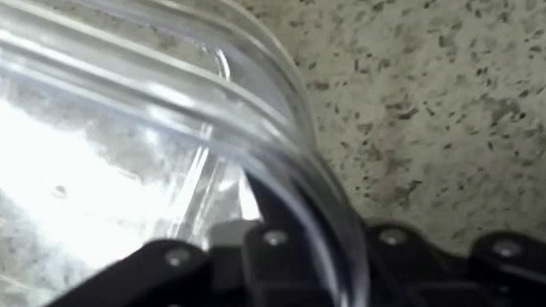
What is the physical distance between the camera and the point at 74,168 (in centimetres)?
24.9

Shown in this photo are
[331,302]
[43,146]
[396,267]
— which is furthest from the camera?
[43,146]

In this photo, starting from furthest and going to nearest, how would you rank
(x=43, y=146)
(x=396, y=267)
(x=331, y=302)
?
(x=43, y=146)
(x=396, y=267)
(x=331, y=302)

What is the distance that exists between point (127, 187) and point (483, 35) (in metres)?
0.13

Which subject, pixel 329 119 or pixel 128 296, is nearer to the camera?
pixel 128 296

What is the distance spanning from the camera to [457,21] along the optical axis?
0.25 m

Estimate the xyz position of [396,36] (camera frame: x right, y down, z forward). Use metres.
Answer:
(0.041, -0.040, 0.248)

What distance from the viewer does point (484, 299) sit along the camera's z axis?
109 millimetres

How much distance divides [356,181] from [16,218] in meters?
0.13

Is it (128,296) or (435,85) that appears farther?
(435,85)

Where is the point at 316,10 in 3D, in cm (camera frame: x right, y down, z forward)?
(1.4, -4.8, 24.1)

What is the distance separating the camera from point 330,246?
0.14 metres

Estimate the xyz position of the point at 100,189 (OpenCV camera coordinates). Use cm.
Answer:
(-6.4, 1.3, 25.2)

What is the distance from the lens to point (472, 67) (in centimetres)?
25.5

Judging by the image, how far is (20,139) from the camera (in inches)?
9.55

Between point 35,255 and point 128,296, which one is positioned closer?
point 128,296

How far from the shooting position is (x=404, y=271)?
126mm

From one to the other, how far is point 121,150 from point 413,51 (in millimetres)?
107

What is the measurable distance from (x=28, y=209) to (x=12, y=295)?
0.04 metres

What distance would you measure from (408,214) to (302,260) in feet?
0.51

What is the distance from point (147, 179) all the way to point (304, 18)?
79 mm

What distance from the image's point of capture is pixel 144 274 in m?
0.12

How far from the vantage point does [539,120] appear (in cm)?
26.5
